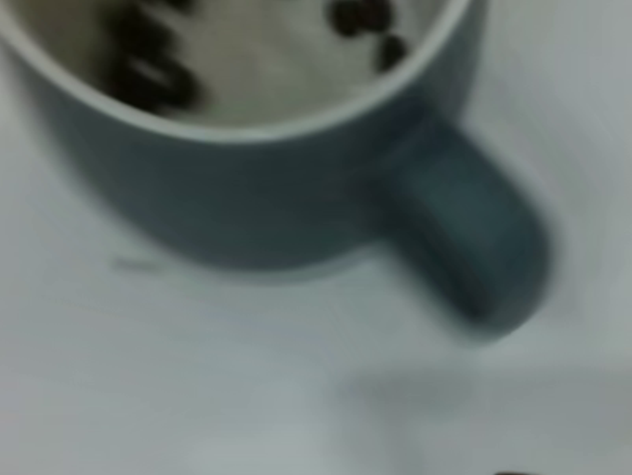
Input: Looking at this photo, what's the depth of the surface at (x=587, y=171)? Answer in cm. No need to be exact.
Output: about 25 centimetres
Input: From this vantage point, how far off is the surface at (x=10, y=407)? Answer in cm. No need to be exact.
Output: about 24 centimetres
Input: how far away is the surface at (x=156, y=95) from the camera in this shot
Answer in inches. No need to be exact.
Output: about 10 inches
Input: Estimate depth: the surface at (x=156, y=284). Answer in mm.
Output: about 245 millimetres
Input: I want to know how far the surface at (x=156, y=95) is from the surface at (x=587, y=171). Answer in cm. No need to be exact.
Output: about 11 centimetres
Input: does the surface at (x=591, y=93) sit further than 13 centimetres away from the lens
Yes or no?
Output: yes
